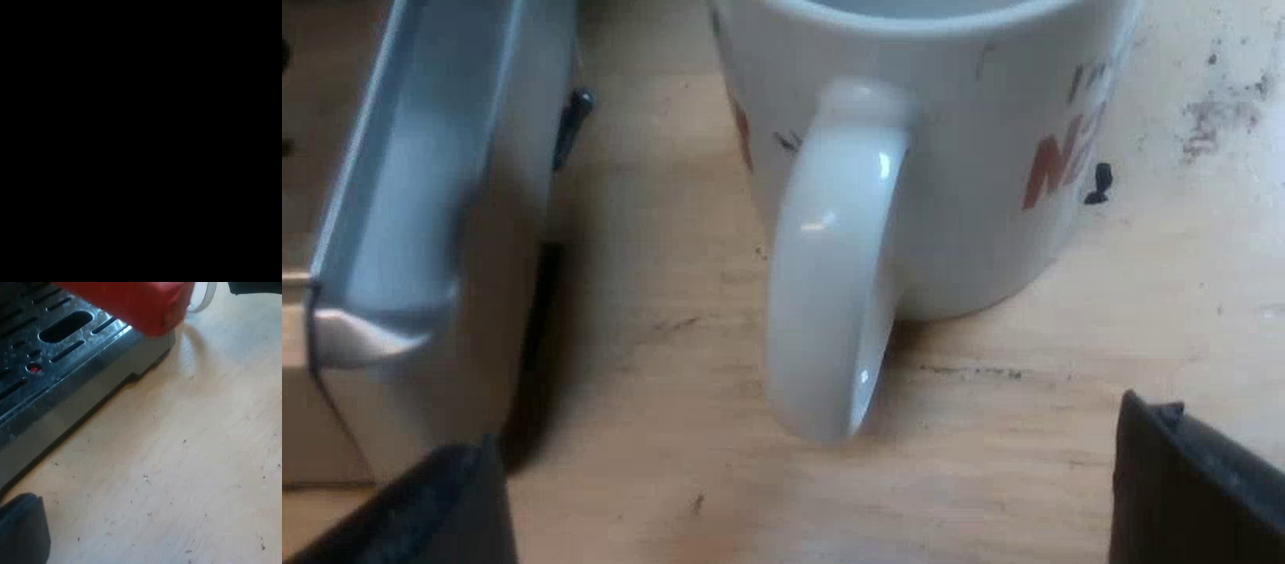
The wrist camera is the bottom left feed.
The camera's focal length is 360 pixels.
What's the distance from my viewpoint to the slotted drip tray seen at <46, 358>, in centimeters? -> Depth: 26.6 cm.
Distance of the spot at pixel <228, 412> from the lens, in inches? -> About 13.1 in.
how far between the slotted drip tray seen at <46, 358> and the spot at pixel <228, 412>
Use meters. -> Looks like 0.169 m.
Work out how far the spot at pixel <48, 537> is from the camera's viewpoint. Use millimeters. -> 124 mm, roughly.
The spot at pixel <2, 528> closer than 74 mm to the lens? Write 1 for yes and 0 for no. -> 0
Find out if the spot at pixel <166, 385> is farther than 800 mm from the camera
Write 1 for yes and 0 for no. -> 0
